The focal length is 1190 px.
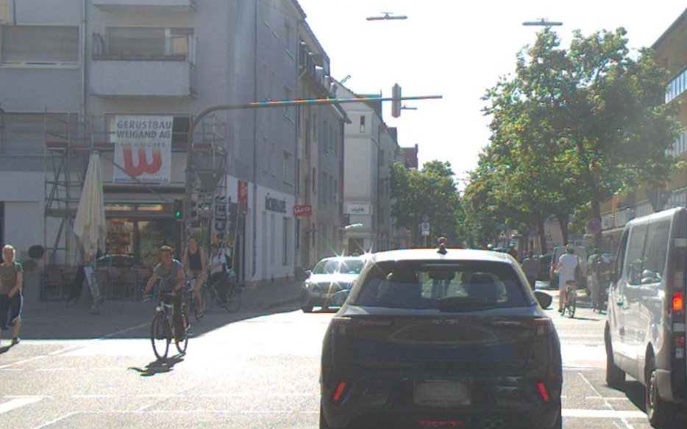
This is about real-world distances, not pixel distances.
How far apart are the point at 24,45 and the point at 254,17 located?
8367 millimetres

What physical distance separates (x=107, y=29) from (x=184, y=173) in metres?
5.69

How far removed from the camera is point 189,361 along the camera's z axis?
17.3m

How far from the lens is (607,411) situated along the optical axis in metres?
11.5

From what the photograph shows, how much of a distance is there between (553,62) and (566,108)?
2.26 metres

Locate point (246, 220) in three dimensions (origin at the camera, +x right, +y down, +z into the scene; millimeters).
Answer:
(-3621, 238, 45214)

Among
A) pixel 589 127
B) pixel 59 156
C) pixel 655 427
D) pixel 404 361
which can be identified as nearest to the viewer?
pixel 404 361

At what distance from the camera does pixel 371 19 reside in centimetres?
4046

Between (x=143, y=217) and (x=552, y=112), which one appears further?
(x=552, y=112)

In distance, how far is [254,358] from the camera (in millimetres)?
17902

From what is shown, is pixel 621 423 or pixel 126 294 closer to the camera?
pixel 621 423

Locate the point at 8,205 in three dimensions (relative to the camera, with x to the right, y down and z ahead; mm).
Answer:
(-11209, -274, 41698)

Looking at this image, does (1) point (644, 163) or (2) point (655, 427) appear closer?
(2) point (655, 427)

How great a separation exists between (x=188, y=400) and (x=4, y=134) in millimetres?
30913

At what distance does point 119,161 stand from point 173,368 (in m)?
23.1

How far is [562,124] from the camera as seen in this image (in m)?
46.3

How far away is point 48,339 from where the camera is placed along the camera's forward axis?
21.4 m

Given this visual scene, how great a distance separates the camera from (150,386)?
14.1 m

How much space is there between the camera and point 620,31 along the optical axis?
50593mm

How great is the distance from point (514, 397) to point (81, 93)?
35.1m

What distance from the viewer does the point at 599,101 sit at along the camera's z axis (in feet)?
156

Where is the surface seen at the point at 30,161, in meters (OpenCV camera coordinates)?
(-10.42, -1.68, 41.46)

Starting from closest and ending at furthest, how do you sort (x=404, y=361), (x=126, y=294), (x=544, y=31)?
1. (x=404, y=361)
2. (x=126, y=294)
3. (x=544, y=31)
